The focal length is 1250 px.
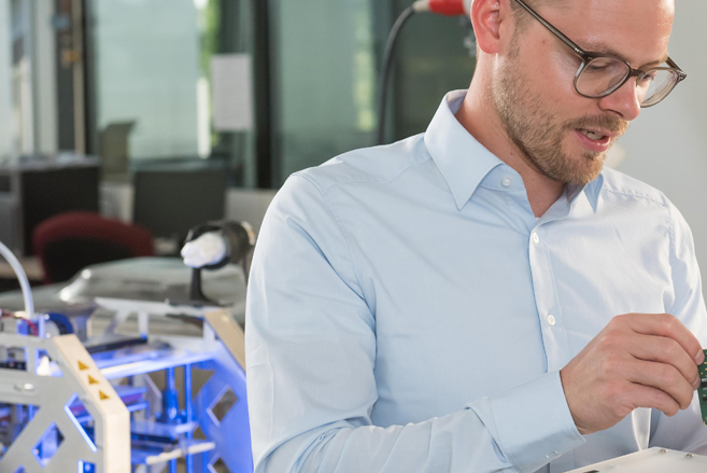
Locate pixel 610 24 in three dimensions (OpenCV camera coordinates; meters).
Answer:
(0.26, -0.22, 1.27)

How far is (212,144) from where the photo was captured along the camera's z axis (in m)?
5.55

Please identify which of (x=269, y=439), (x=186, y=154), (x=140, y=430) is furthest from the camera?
(x=186, y=154)

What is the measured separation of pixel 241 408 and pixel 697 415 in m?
0.63

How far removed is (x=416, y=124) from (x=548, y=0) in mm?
3673

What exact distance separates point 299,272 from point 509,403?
262 mm

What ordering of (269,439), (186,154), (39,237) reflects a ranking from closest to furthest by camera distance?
(269,439), (39,237), (186,154)

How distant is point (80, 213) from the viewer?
4.80m

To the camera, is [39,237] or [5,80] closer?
[39,237]

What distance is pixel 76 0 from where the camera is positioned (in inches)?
231

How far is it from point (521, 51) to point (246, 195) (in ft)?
12.8

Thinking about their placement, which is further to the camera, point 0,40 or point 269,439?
point 0,40

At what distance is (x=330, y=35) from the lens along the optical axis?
518cm

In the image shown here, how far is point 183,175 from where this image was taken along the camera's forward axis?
505 cm

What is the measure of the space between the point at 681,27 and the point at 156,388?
303 centimetres

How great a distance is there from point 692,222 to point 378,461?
347 centimetres

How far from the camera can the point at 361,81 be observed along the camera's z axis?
5.12 meters

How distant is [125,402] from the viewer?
1752mm

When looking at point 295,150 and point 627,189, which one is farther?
point 295,150

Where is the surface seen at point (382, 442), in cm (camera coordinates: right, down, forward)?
(3, 18, 111)

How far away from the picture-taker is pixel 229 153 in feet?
18.0

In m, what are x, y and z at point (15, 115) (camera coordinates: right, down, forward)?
(-1.52, -0.55, 5.81)

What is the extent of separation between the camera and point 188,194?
5022mm
